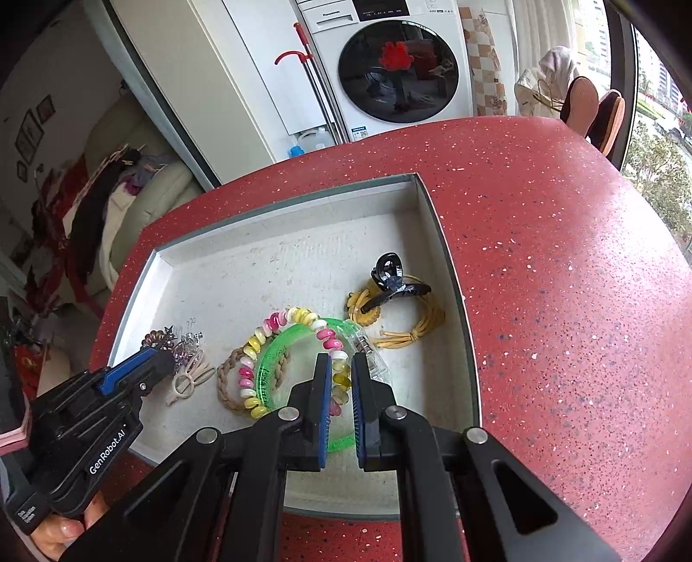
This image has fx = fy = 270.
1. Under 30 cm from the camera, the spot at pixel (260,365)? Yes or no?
Yes.
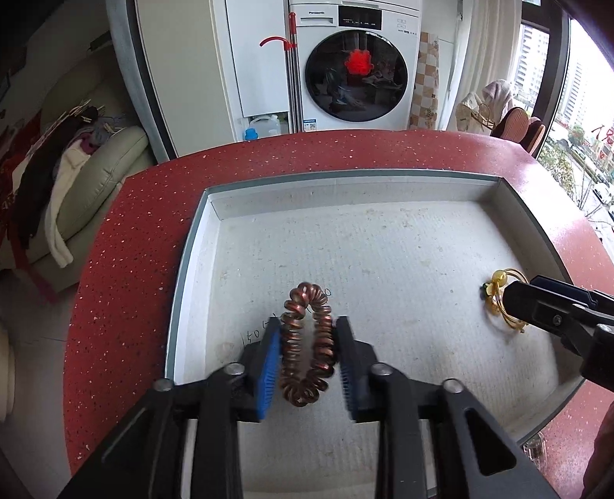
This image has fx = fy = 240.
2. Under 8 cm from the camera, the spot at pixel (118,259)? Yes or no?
No.
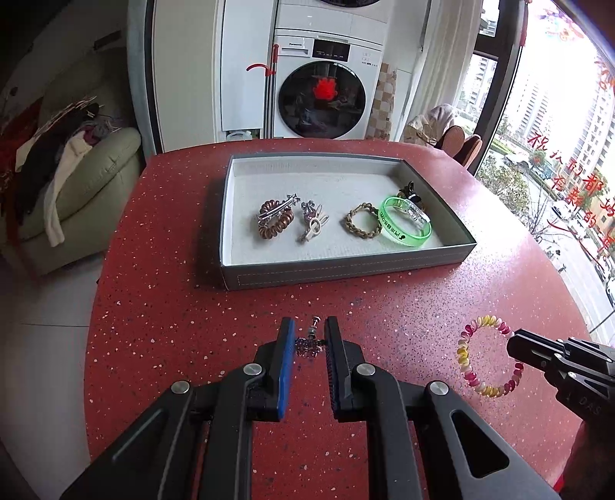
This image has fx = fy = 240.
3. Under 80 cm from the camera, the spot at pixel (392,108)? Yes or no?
No.
